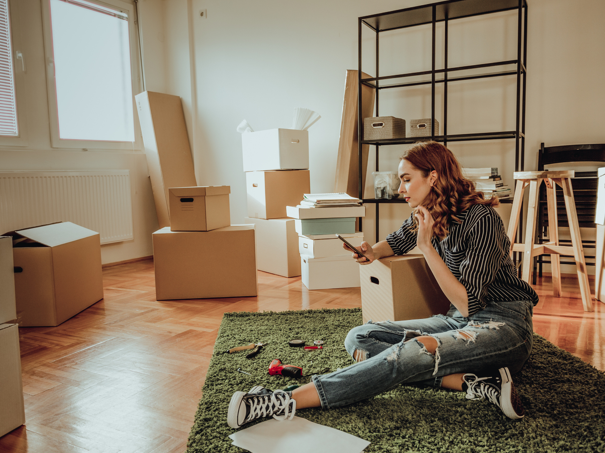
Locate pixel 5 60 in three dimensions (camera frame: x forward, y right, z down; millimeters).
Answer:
(3292, -2073, -1157)

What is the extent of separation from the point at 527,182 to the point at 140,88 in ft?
10.9

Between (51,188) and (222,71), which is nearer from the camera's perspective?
(51,188)

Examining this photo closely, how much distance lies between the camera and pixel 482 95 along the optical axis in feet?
10.9

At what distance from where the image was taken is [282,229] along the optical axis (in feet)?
11.0

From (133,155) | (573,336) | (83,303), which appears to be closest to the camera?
(573,336)

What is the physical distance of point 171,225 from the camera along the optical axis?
2.75 metres

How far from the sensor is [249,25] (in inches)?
166

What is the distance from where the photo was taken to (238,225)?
296 cm

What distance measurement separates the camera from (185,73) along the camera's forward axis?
4497 mm

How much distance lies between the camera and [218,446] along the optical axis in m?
1.21

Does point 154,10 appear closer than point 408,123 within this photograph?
No

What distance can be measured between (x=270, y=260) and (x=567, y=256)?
1.88m

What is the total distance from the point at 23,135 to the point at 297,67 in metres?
2.16

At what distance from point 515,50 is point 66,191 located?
3.34 metres

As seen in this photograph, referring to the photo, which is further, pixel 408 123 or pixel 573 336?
pixel 408 123

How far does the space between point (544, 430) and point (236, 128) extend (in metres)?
3.66

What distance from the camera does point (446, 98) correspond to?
10.9 ft

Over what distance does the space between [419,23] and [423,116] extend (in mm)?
650

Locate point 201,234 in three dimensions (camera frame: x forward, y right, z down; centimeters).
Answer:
(274, -58, 4)

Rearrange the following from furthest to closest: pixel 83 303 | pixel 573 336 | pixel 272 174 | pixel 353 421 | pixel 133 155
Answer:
pixel 133 155
pixel 272 174
pixel 83 303
pixel 573 336
pixel 353 421

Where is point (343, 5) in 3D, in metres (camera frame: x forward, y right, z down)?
(3.76, 0.32, -1.72)

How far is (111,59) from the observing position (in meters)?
4.07
